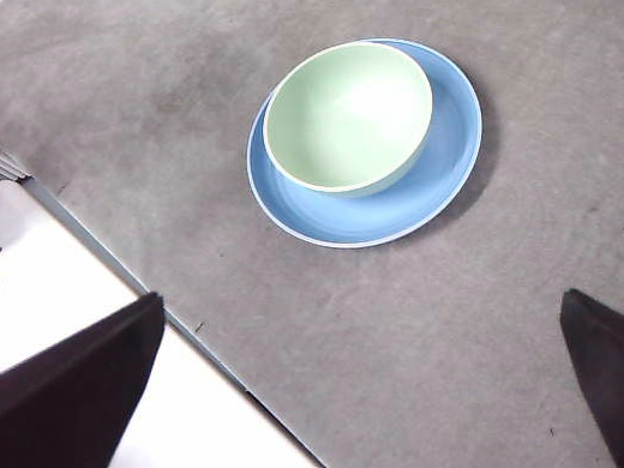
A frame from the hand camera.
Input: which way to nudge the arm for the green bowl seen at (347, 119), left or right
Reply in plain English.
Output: To bring the tool in line with the green bowl seen at (347, 119), nudge it left.
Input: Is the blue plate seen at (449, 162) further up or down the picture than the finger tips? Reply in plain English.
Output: In the picture, the blue plate seen at (449, 162) appears further up.
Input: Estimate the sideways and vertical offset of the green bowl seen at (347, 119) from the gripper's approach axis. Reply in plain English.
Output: The alignment correction needed for the green bowl seen at (347, 119) in gripper coordinates is 1.3 cm to the left and 5.2 cm down.
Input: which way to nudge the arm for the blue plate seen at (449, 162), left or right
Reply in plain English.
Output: To bring the tool in line with the blue plate seen at (449, 162), nudge it right.
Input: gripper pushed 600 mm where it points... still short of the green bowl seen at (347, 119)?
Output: nope
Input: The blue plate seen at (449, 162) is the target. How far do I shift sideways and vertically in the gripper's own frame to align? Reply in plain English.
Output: Aligning the claw with the blue plate seen at (449, 162) in gripper coordinates takes 7.0 cm to the right and 7.4 cm down.
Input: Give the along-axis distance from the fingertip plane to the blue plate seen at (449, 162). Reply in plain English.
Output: The fingertips would come level with the blue plate seen at (449, 162) after a forward move of 30.7 cm.
